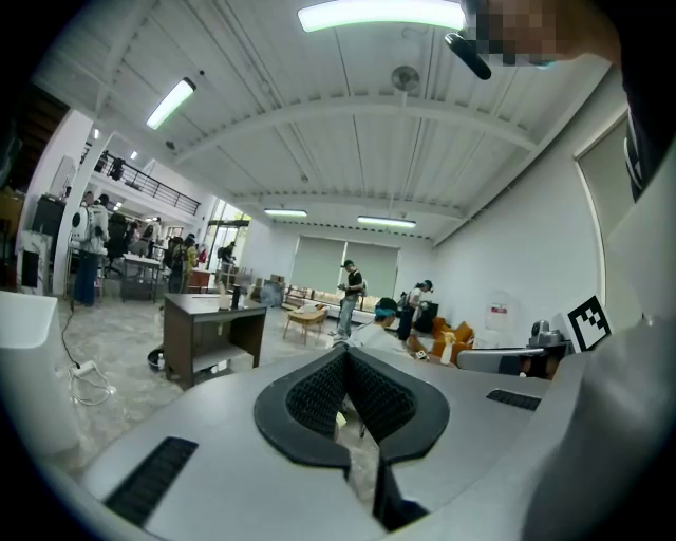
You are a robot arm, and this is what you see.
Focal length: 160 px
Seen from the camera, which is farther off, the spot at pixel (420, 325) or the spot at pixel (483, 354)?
the spot at pixel (420, 325)
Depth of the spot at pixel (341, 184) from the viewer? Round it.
about 9 ft
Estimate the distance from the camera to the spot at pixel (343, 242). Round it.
about 16 ft
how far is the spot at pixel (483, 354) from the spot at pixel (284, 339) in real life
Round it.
about 9 ft
